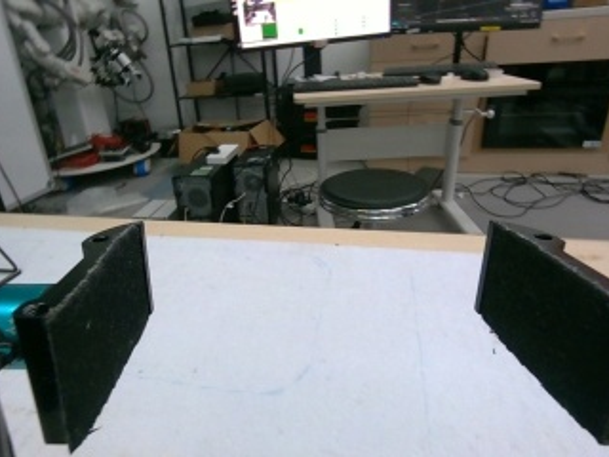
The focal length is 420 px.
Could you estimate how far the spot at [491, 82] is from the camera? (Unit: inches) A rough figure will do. 57 in
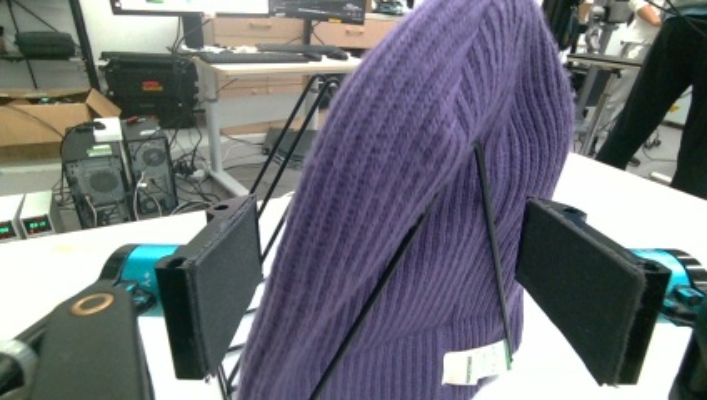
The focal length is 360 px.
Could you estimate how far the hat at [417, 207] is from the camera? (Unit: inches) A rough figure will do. 5 in
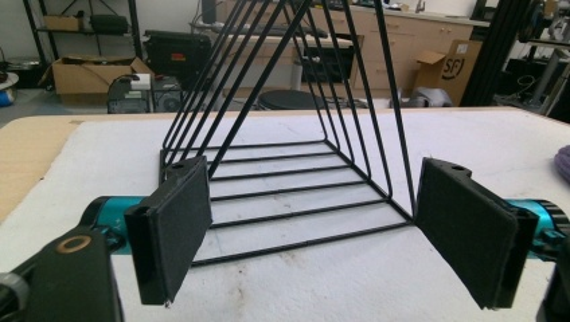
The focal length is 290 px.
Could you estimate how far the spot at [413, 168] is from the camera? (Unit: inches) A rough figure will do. 13 in
